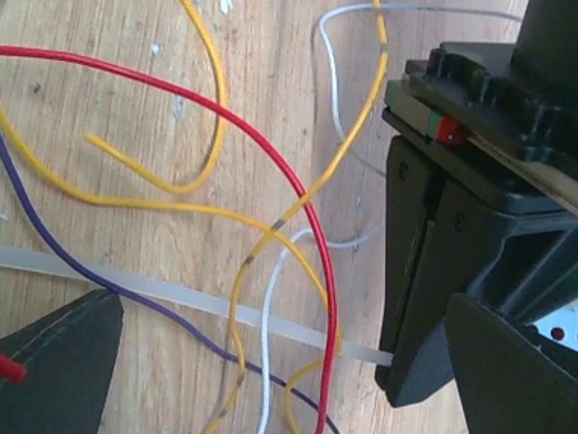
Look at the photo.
### Camera-wise, pixel <536, 55> or pixel <505, 2>, which is closer?
Pixel <536, 55> sits closer.

### distance from camera to pixel <566, 87>?
Somewhere near 14.2 cm.

### Give me the range from the camera to pixel <540, 405>.
9.2 cm or so.

### how far pixel <504, 364> from pixel <70, 405>
Estimated: 8.5 cm.

### How far back from the lens is pixel <70, 405>?
Roughly 11.8 cm from the viewpoint.

